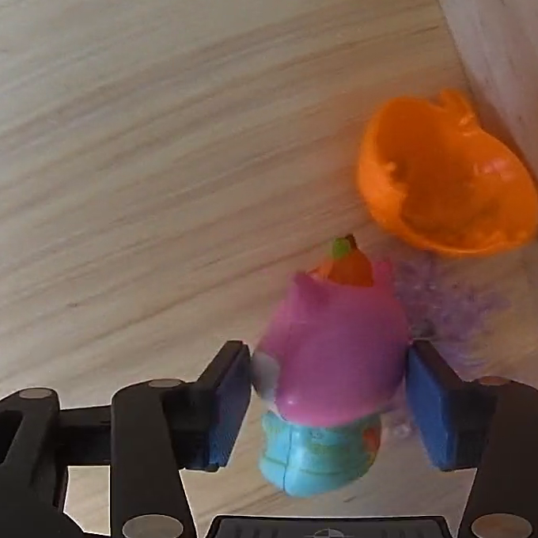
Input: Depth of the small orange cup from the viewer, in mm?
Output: 177 millimetres
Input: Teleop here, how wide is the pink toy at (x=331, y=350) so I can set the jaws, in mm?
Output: 35 millimetres
